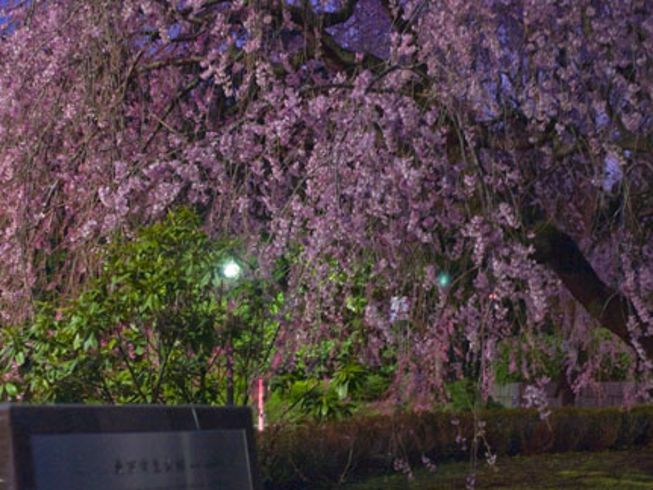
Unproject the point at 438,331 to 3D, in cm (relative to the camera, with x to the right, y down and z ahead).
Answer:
(94, 72, 855)

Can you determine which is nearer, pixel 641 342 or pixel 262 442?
pixel 641 342

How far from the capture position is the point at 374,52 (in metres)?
9.10

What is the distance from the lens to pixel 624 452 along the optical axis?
1479cm

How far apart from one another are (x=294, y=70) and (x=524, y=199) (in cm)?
219

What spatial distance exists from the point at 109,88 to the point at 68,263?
130 cm

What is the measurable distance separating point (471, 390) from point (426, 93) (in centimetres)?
1086

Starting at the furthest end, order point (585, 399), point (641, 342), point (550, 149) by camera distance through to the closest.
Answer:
point (585, 399)
point (641, 342)
point (550, 149)

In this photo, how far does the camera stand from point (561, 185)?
9.11 metres

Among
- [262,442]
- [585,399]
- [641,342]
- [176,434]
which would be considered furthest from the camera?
[585,399]

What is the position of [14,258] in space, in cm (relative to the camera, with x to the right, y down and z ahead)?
(-199, 9, 655)

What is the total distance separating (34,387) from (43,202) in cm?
133

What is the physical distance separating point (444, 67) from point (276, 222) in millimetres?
1406

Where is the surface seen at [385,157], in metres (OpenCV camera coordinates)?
(0.38, -0.56, 6.57)

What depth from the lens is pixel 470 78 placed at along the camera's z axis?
595 cm

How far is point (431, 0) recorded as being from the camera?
6.48 m

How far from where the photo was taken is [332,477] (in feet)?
38.3

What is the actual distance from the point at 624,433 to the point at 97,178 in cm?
1111

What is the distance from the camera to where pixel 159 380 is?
21.1 feet

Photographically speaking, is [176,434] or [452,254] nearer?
[176,434]

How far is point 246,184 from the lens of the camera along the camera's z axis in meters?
6.78

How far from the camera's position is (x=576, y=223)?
30.8ft
